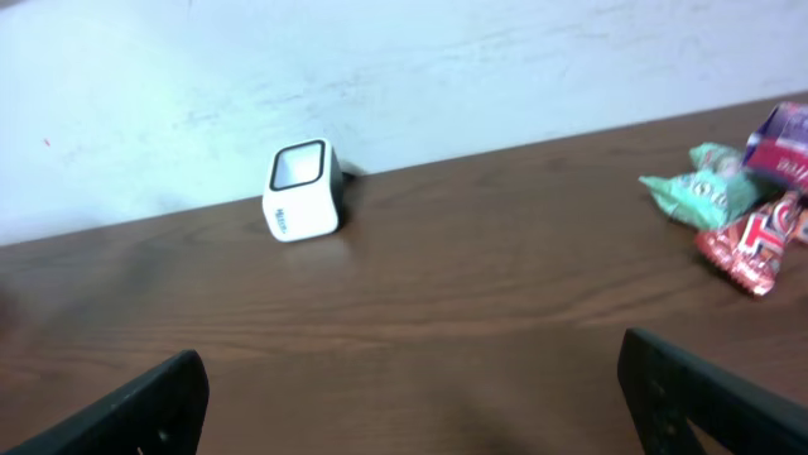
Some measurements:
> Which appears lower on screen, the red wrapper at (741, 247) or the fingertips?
the fingertips
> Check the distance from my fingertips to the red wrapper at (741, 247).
300mm
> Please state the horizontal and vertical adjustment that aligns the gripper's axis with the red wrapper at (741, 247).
right: 234mm; down: 58mm
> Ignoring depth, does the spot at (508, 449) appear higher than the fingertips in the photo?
no
